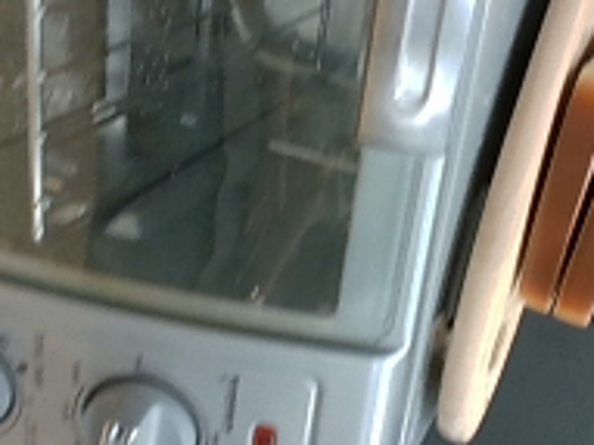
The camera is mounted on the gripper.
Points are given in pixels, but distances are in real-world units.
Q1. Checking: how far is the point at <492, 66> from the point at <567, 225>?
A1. Roughly 5.8 cm.

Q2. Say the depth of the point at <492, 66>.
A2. Roughly 27.1 cm.

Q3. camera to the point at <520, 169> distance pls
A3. Roughly 28.0 cm.

